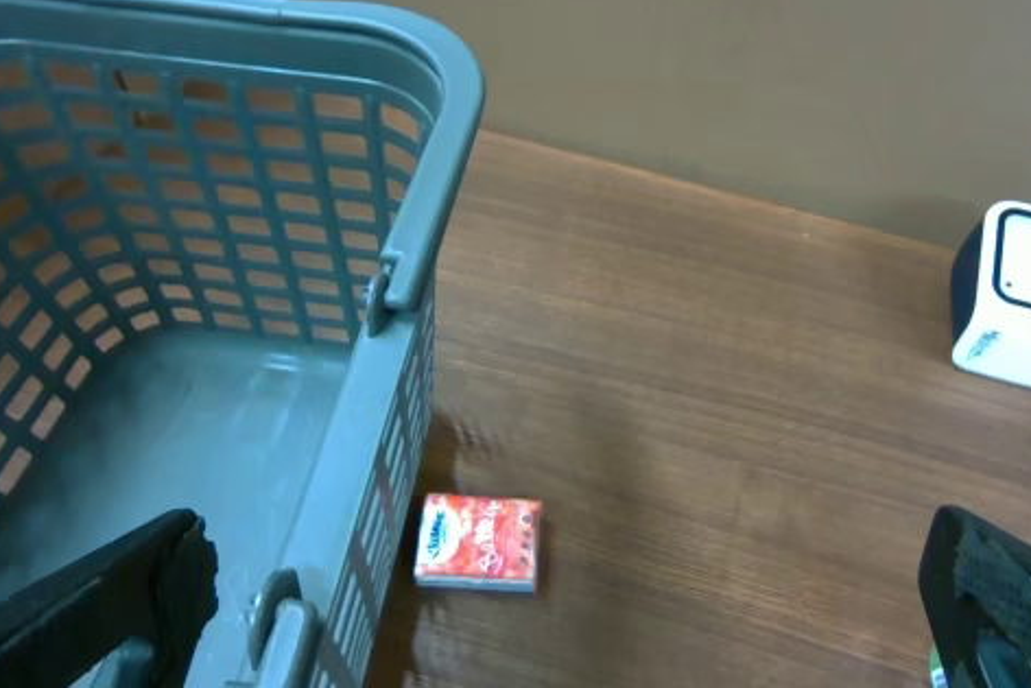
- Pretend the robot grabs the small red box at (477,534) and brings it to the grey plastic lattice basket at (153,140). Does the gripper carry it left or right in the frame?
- Left.
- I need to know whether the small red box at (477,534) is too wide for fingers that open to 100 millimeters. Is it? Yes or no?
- No.
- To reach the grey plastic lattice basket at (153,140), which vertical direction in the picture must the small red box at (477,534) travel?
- Up.
